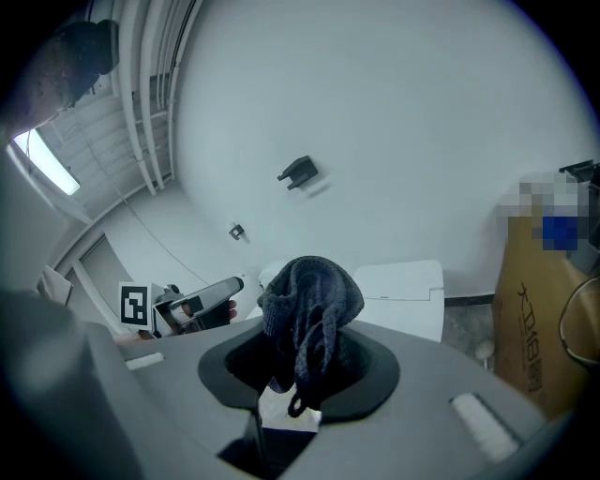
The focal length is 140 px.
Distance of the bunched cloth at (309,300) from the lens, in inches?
About 3.4 inches
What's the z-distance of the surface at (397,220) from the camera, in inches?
About 22.1 inches
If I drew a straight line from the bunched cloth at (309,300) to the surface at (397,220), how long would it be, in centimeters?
About 65.5 centimeters
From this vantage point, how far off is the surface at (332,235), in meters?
About 0.850 meters
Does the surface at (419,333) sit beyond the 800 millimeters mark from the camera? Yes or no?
No
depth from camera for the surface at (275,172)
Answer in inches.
About 31.0 inches
